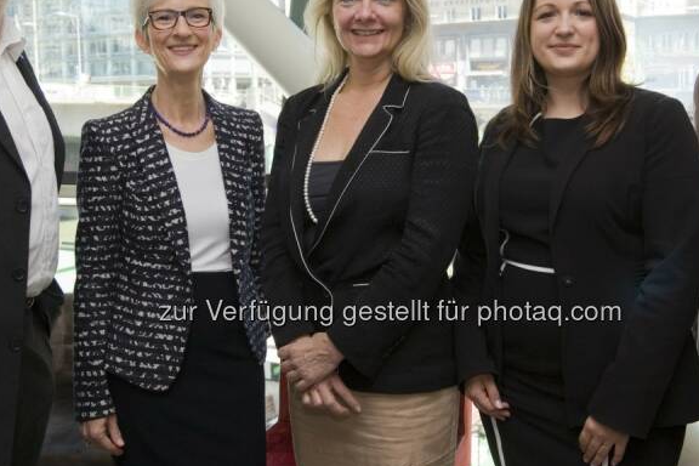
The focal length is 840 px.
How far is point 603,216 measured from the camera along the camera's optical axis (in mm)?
1691

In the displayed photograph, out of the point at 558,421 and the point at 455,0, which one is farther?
the point at 455,0

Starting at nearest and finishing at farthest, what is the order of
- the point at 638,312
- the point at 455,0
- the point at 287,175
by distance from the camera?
the point at 638,312 → the point at 287,175 → the point at 455,0

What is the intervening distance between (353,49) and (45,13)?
11.5ft

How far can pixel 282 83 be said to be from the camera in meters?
3.46

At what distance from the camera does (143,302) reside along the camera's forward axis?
6.75 ft

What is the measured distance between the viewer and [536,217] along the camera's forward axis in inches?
69.9

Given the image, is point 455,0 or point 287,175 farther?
point 455,0

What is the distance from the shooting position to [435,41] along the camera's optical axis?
2100 mm

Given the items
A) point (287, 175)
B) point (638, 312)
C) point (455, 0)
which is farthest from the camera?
point (455, 0)

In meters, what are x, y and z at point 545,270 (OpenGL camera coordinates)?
(0.41, -0.08, -1.76)

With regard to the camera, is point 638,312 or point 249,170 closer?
point 638,312

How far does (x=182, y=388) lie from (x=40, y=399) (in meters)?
0.33

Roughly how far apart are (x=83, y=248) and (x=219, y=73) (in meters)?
2.56

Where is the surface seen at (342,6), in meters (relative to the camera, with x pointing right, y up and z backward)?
(-0.01, 0.54, -2.00)

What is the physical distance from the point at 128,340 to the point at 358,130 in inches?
29.5

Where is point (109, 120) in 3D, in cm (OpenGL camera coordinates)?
(-59, 28, -210)

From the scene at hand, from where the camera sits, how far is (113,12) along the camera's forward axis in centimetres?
478

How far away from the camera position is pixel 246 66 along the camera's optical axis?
444cm

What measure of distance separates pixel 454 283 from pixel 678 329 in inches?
21.9

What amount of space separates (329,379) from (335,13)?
0.87m

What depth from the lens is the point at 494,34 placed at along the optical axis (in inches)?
137

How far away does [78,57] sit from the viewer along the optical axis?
4.86 metres
